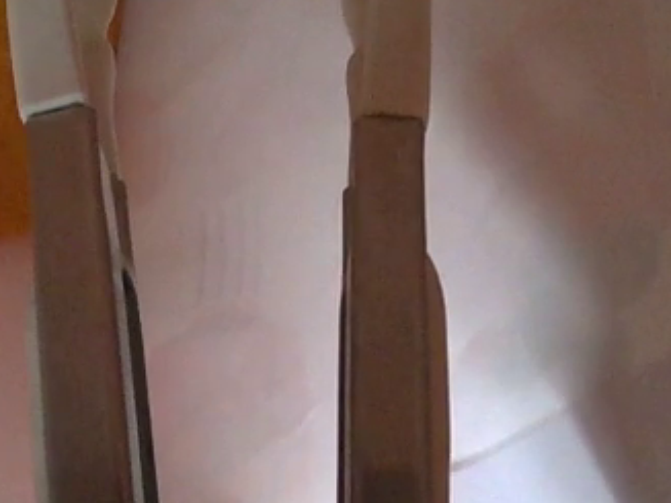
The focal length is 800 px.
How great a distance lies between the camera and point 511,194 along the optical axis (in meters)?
0.192

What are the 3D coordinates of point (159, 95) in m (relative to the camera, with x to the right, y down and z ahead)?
(-0.053, -0.046, 0.239)

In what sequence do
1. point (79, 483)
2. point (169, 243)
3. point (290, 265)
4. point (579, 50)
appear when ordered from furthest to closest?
point (169, 243) → point (290, 265) → point (579, 50) → point (79, 483)

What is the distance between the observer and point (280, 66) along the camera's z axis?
0.710 ft

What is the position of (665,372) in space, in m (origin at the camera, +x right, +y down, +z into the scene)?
(0.072, 0.027, 0.182)

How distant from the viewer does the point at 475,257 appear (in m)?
0.199

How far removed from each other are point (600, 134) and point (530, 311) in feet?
0.139

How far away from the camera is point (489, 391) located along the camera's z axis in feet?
0.667

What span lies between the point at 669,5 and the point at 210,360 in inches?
6.08

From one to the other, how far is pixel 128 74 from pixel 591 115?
135 millimetres

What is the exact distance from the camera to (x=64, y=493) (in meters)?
0.073

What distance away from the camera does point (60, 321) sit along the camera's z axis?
78 mm

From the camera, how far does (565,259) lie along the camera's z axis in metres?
0.188

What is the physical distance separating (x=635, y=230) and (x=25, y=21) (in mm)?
137

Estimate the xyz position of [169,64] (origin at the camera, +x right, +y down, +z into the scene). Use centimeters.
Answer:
(-4.9, -5.4, 23.5)

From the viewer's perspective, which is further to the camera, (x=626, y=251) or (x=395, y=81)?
(x=626, y=251)

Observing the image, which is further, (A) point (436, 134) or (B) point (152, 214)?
(B) point (152, 214)

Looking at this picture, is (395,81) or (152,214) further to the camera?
(152,214)

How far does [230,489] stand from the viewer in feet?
0.836

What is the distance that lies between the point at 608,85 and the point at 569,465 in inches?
3.45

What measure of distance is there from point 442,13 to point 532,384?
8.9cm

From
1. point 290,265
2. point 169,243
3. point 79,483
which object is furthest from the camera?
point 169,243

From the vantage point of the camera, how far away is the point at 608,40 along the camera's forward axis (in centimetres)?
17.7
